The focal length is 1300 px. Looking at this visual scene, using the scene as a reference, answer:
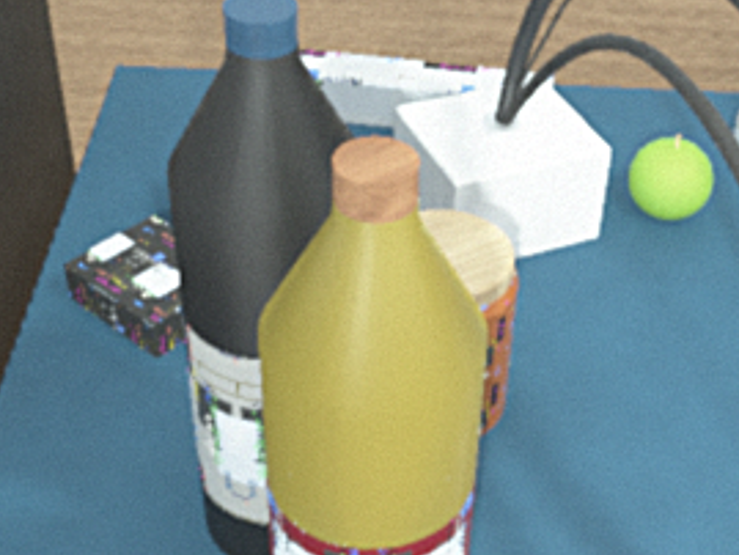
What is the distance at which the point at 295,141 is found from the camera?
549 millimetres

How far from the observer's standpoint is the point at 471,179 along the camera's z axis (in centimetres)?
84.7

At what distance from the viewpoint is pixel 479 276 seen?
2.316ft

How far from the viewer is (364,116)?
103.2 centimetres

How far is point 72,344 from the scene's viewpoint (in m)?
0.84
